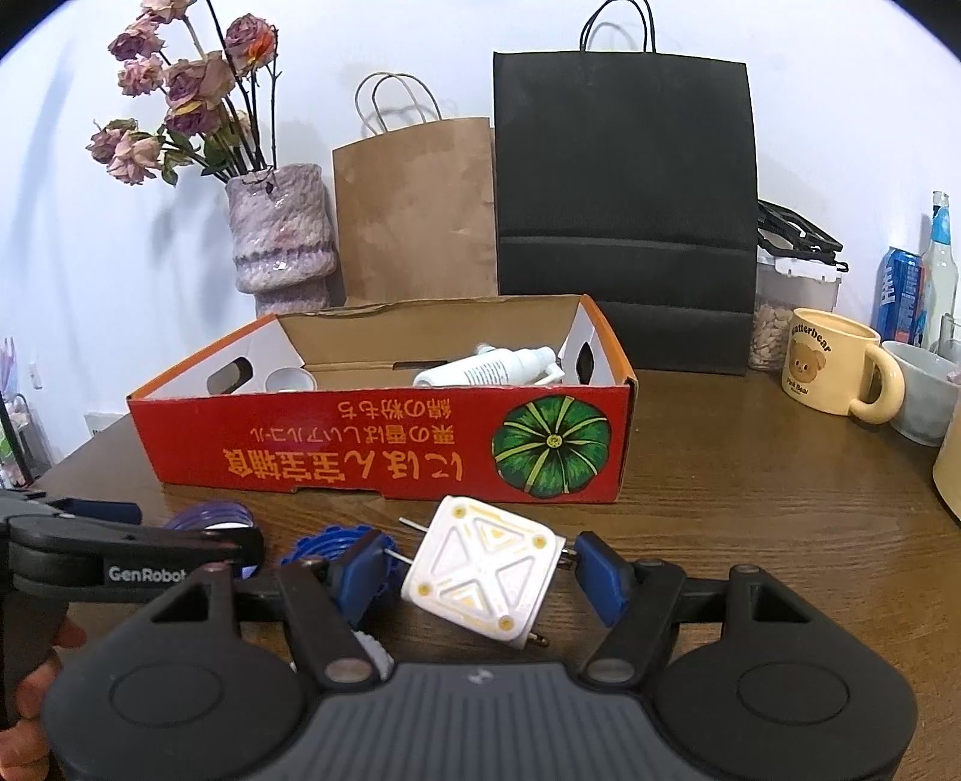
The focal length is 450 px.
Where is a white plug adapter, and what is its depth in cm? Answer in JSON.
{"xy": [484, 571], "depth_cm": 12.0}
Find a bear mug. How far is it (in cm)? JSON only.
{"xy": [832, 370], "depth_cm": 29.6}
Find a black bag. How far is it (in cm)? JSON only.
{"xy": [625, 211], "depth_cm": 36.0}
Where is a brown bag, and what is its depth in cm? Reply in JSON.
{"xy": [415, 205], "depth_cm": 44.1}
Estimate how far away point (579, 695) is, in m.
0.05
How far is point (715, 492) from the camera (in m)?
0.24
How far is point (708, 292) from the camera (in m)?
0.37
